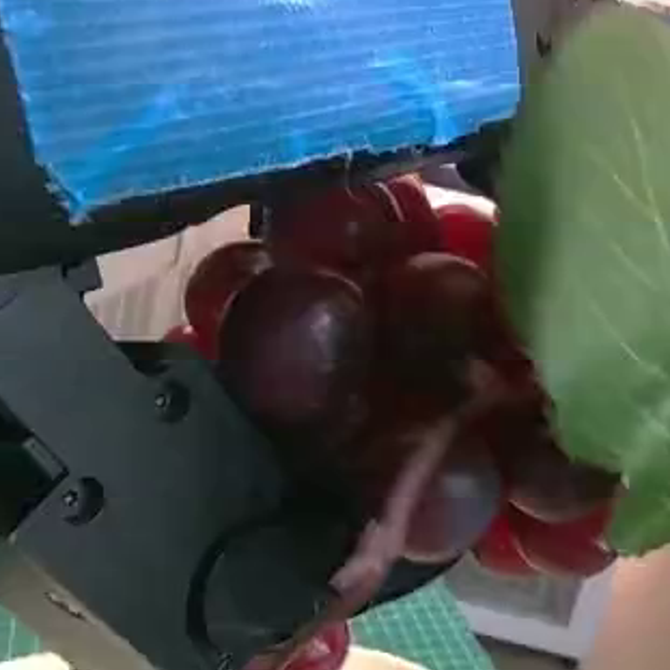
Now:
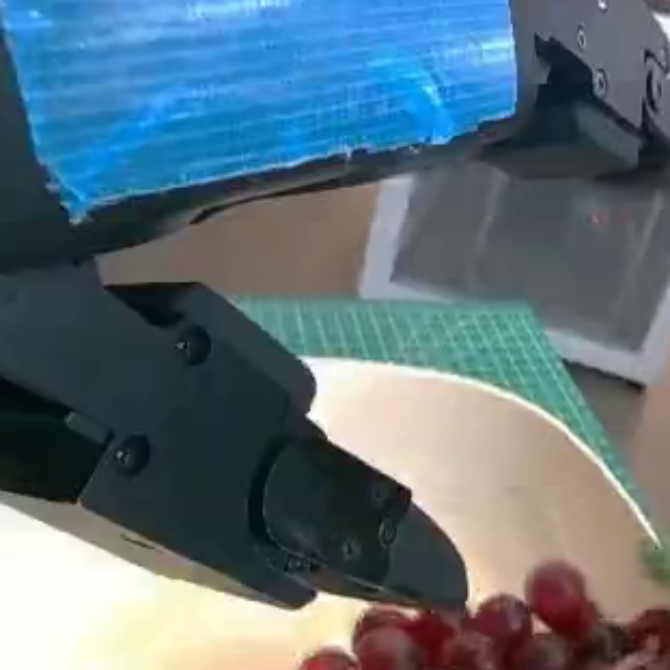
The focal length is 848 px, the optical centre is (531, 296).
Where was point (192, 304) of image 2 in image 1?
on the gripper
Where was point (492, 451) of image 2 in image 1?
out of view
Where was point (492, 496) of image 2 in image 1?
out of view
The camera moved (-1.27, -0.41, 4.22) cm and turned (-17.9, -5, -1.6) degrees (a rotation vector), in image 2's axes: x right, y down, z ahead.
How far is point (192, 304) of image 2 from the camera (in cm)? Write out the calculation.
Same point in image 1: it moves with the camera, so can't triangulate
Estimated depth ≈ 8.5 cm
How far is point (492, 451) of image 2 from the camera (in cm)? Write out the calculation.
Same point in image 1: out of view, so can't triangulate
Estimated depth ≈ 34.4 cm
